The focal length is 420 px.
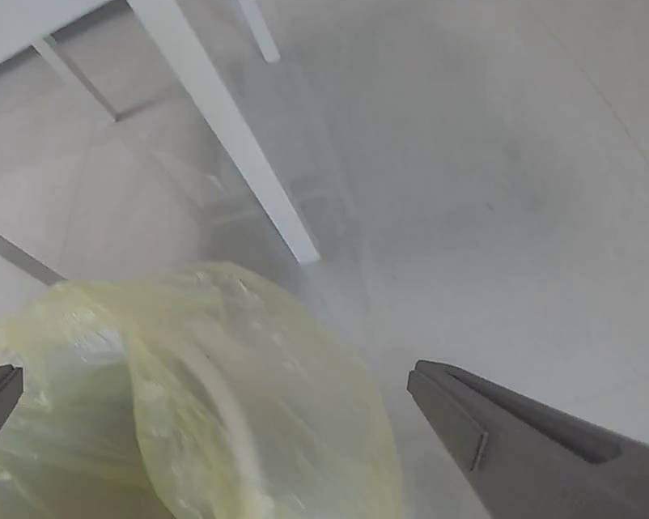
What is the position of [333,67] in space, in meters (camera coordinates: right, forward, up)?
(0.024, 0.612, 0.292)

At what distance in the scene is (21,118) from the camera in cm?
81.4

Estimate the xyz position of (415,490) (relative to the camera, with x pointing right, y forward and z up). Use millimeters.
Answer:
(88, 373, -206)

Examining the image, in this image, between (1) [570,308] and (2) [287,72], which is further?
(2) [287,72]

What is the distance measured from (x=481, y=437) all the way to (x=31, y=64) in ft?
4.53

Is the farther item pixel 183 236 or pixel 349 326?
pixel 183 236

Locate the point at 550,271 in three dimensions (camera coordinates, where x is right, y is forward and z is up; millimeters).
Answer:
(228, 420, -19)

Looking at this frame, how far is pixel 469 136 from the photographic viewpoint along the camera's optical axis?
0.51 metres

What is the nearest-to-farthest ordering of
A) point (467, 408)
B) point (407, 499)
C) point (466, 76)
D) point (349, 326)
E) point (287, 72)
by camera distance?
point (467, 408) < point (407, 499) < point (349, 326) < point (466, 76) < point (287, 72)

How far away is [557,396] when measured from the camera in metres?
0.37

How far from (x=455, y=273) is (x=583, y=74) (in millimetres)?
323

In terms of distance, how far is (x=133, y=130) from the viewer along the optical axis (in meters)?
0.67

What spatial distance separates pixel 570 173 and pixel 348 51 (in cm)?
37.1

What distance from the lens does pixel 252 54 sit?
26.54 inches

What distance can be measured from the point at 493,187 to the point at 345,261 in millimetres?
186

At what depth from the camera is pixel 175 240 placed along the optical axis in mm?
546

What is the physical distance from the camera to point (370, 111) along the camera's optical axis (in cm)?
55.8

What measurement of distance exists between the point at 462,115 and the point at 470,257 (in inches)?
7.55

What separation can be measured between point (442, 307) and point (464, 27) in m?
0.42

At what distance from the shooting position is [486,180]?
0.48 metres

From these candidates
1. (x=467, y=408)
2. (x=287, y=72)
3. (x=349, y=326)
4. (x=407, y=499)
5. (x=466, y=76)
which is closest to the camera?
(x=467, y=408)

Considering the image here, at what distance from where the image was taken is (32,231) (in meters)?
0.63

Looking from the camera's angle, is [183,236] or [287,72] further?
[287,72]
